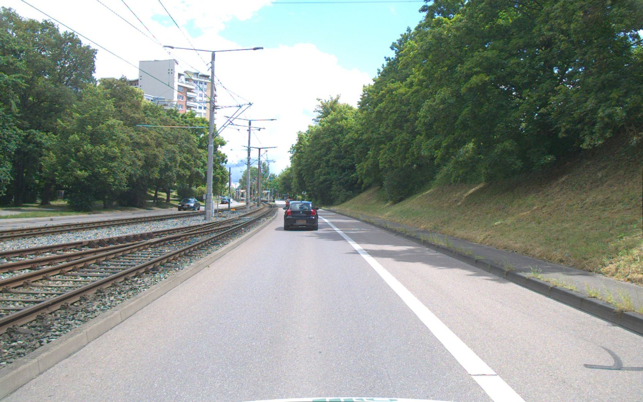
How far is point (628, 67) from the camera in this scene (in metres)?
17.8

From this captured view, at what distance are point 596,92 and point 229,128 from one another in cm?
2300

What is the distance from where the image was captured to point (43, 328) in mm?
6365

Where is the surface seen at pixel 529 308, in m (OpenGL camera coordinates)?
(2.94, -1.52, -7.82)

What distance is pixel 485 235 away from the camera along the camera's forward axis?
18061 mm

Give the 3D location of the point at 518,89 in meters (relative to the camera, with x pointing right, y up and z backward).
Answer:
(8.77, 4.70, -24.76)

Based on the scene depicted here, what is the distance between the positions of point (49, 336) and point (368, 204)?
56014 millimetres

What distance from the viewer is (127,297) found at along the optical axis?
7759 mm

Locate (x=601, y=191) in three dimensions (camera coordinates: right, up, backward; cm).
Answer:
(839, 17, -1652)

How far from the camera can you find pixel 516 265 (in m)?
11.2

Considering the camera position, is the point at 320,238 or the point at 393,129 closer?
the point at 320,238

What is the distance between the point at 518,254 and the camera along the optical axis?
1377 centimetres

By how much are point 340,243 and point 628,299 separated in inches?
495

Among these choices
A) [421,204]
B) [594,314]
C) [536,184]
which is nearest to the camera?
[594,314]

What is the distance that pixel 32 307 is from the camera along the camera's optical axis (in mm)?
7913

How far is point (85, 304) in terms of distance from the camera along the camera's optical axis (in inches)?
315

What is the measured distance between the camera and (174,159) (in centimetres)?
6021

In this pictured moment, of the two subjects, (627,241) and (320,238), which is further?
(320,238)

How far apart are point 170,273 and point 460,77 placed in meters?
19.7

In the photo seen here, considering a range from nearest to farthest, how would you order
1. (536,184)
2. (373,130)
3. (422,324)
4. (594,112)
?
(422,324) < (594,112) < (536,184) < (373,130)

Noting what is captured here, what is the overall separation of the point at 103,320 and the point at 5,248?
36.9 ft

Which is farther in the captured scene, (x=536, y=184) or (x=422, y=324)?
(x=536, y=184)

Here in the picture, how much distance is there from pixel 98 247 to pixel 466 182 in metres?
24.5
